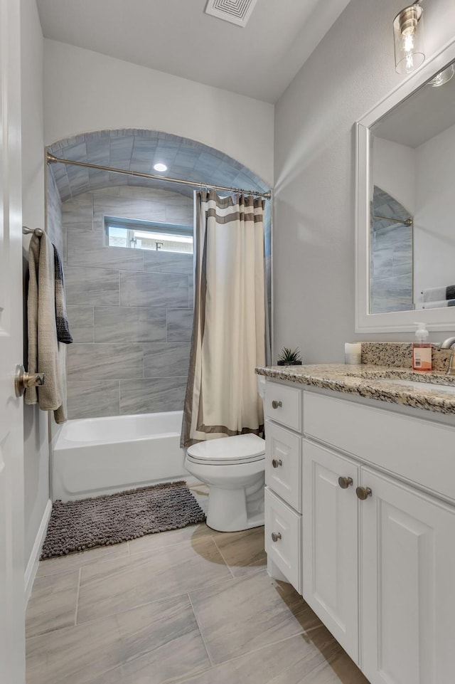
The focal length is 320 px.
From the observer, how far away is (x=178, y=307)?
3.21m

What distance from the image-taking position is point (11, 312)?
75 centimetres

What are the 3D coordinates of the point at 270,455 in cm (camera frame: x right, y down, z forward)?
(17, 46, 132)

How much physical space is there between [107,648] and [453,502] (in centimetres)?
120

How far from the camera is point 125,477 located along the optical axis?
218cm

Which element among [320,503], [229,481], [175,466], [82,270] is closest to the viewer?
[320,503]

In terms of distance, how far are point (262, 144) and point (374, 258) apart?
4.70 feet

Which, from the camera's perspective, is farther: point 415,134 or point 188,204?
point 188,204

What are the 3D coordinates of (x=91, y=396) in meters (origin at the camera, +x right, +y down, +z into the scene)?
(-1.22, 0.49, 2.90)

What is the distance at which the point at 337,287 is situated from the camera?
171 centimetres

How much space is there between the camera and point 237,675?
995mm

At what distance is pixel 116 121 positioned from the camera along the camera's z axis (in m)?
1.98

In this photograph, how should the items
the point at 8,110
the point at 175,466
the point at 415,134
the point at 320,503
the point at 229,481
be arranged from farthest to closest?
the point at 175,466, the point at 229,481, the point at 415,134, the point at 320,503, the point at 8,110

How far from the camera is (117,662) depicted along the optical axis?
1.04 metres

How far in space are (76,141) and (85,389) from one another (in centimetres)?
191

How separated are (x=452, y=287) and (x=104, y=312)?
2.64 metres

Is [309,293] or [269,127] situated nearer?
[309,293]

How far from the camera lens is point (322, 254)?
183 centimetres

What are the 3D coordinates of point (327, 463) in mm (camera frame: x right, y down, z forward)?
(299, 364, 971)

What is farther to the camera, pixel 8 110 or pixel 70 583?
pixel 70 583

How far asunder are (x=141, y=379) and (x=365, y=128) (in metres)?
2.52

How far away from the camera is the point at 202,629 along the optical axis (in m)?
1.15

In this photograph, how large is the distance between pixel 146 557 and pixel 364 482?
122 cm
